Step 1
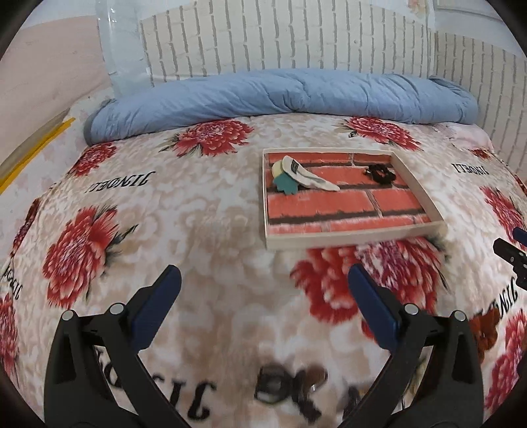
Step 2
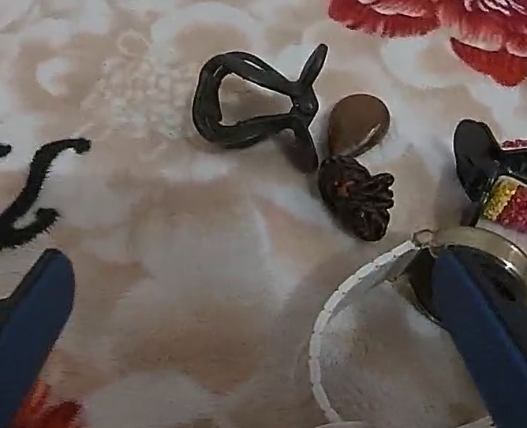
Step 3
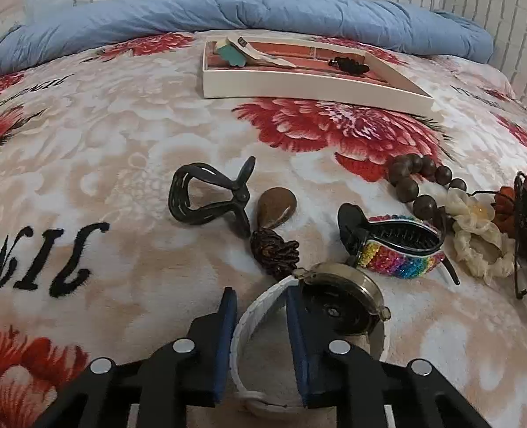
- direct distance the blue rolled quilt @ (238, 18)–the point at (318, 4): 26.8cm
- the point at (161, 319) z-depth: 11.9cm
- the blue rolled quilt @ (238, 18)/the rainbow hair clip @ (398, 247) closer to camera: the rainbow hair clip
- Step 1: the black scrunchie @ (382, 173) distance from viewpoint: 38.7cm
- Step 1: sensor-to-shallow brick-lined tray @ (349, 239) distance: 27.3cm
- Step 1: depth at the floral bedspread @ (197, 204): 36.9cm
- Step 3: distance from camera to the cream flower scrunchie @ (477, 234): 15.4cm
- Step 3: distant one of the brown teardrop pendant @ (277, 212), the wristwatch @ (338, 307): the brown teardrop pendant
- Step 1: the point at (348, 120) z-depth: 65.1cm
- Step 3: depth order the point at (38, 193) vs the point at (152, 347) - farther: the point at (38, 193)
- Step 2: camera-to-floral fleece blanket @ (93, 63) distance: 21.7cm
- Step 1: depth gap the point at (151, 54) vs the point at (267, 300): 52.9cm
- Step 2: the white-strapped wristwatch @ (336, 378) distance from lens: 13.6cm
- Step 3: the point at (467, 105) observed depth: 44.7cm
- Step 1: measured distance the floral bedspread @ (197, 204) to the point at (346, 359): 34.6cm
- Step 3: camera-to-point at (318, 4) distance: 68.2cm
